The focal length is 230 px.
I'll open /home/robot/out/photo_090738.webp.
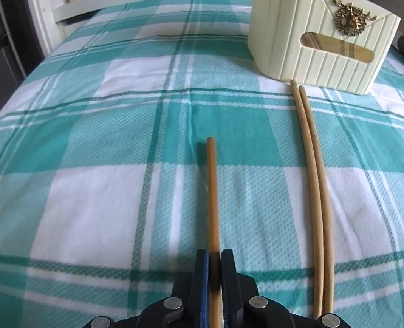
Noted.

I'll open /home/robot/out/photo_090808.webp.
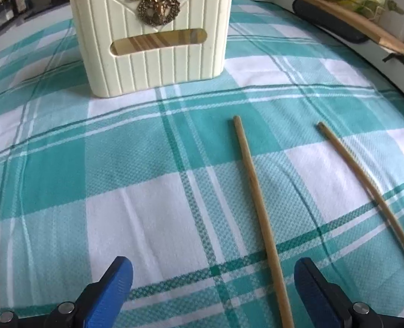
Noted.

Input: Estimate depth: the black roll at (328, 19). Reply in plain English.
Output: The black roll at (328, 19) has a depth from the camera of 16.9 in.
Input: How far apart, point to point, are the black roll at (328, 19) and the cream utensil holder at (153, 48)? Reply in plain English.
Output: The estimated distance from the cream utensil holder at (153, 48) to the black roll at (328, 19) is 18.7 in.
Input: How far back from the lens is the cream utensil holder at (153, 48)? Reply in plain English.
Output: The cream utensil holder at (153, 48) lies at roughly 8.5 in from the camera.
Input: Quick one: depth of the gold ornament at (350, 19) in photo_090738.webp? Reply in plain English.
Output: The gold ornament at (350, 19) in photo_090738.webp sits 6.6 in from the camera.
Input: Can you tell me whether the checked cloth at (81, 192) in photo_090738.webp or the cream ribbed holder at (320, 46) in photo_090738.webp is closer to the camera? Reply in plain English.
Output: The checked cloth at (81, 192) in photo_090738.webp and the cream ribbed holder at (320, 46) in photo_090738.webp differ in depth, and the closer of them is the checked cloth.
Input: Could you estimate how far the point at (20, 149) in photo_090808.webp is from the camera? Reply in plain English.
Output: From where the picture was taken, the point at (20, 149) in photo_090808.webp is about 7.6 in away.
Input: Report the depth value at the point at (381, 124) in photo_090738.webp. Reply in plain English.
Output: The point at (381, 124) in photo_090738.webp has a depth from the camera of 8.2 in.
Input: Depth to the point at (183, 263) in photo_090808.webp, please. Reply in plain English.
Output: The camera is separated from the point at (183, 263) in photo_090808.webp by 5.3 in.
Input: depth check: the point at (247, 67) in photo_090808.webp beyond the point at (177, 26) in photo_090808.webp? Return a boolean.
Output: True
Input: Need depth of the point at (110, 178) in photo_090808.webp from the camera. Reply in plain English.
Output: Relative to the camera, the point at (110, 178) in photo_090808.webp sits at a depth of 6.8 in.
